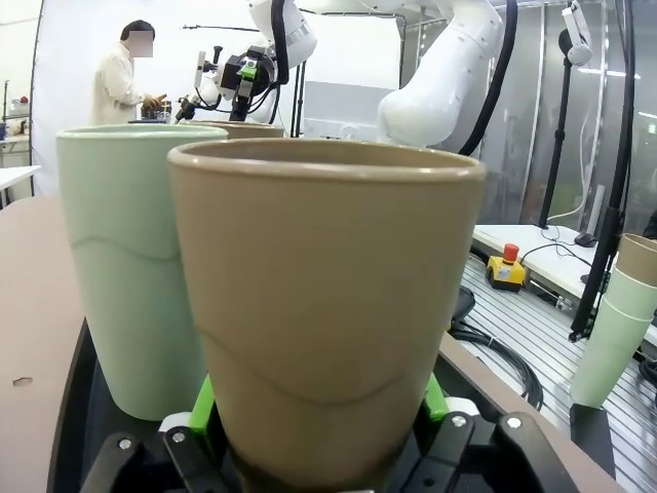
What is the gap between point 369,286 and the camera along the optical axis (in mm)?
64

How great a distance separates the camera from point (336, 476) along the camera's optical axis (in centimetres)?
9.0

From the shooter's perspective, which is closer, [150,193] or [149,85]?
[150,193]

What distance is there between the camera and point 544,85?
7.763 ft

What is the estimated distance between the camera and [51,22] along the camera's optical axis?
6.479ft

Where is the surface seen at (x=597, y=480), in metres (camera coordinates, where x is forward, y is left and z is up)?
(0.156, -0.172, -0.145)

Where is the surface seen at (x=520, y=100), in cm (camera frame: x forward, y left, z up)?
(260.3, -159.8, 123.8)

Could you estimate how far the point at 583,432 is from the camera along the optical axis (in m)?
0.36

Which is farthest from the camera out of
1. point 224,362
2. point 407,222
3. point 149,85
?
point 149,85

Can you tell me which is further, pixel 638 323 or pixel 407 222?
pixel 638 323

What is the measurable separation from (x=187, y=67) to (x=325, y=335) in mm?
3320

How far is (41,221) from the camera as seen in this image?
0.46 metres

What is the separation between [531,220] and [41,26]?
167.87 inches

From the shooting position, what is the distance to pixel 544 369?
20.05 inches

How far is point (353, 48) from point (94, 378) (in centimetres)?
358.3

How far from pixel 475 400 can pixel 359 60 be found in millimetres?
3539

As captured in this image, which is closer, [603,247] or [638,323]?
[638,323]

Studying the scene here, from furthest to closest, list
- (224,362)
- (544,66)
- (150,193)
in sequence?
(544,66)
(150,193)
(224,362)

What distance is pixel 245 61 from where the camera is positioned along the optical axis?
566mm

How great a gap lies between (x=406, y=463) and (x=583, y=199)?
8.848ft

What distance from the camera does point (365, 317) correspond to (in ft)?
0.22

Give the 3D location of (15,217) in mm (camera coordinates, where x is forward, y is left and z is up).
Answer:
(464, 519, 56)
